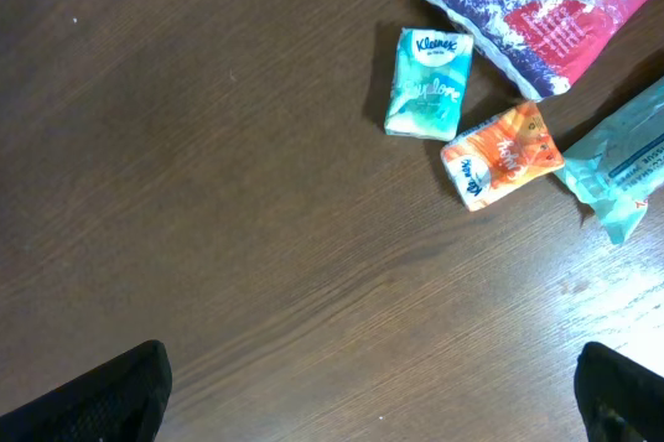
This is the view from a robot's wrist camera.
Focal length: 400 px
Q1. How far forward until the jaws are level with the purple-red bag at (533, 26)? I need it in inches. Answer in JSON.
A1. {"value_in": 8.2}

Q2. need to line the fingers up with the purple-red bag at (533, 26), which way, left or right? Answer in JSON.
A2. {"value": "right"}

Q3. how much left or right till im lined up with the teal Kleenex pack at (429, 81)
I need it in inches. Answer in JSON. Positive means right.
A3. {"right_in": 1.7}

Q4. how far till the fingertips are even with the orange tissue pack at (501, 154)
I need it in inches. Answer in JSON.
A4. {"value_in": 8.5}

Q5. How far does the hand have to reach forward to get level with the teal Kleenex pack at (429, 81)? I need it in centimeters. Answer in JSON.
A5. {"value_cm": 22.9}

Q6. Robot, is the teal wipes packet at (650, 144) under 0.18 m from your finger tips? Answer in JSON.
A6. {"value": false}

